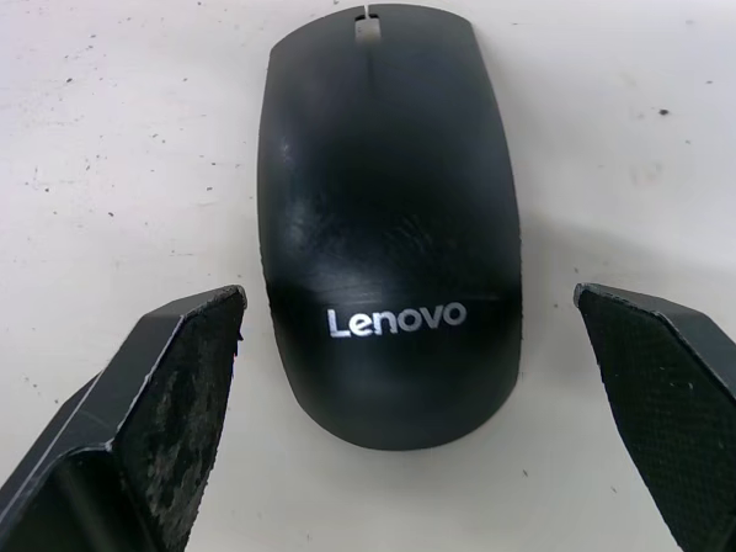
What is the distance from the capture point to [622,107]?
0.12 meters

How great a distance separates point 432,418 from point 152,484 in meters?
0.05

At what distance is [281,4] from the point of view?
0.14 meters

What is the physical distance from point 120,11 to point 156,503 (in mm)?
147

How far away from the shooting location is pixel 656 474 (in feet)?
0.25

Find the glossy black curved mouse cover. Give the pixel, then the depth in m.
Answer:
(389, 218), 0.095 m

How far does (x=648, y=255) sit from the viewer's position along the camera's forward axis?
0.358 feet

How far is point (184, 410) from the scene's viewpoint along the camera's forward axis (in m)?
0.07

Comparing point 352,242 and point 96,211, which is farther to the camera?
point 96,211

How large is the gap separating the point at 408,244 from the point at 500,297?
0.068ft

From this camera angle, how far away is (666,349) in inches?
2.81

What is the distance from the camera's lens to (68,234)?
124mm

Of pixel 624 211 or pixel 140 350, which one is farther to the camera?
pixel 624 211

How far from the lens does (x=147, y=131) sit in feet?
0.43

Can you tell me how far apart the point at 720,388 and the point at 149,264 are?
0.385 feet

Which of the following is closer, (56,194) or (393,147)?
(393,147)

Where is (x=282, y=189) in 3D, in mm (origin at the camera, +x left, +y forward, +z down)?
(19, 104, -19)

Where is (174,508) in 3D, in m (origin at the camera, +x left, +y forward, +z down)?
(0.027, 0.066, 0.032)
